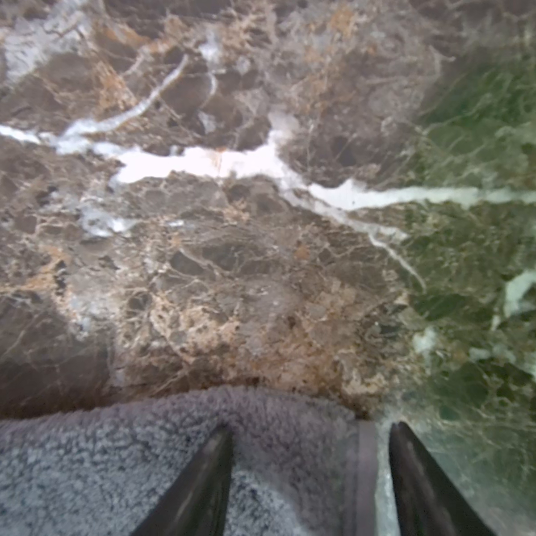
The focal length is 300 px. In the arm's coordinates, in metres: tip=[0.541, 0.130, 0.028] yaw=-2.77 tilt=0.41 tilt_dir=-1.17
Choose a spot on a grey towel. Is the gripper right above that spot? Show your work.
Grey towel: pixel (70, 473)
Going straight down, the gripper lands at: (307, 433)
Error right in the image ~ -0.078 m
Error up in the image ~ -0.012 m
Image right, in the arm's axes = (cos(yaw), sin(yaw)) = (cos(-2.77), sin(-2.77)) = (-0.932, -0.363)
Image up, in the arm's axes = (-sin(yaw), cos(yaw)) = (0.363, -0.932)
Move = error right * image right + error up * image up = -0.078 * (-0.932, -0.363) + (-0.012) * (0.363, -0.932) = (0.068, 0.039) m
Goal = tip + move = (0.541, 0.130) + (0.068, 0.039) = (0.609, 0.169) m
Length of the move = sqrt(0.068**2 + 0.039**2) = 0.078 m
Lined up (within 0.02 m)? 0.078 >= 0.02, so no
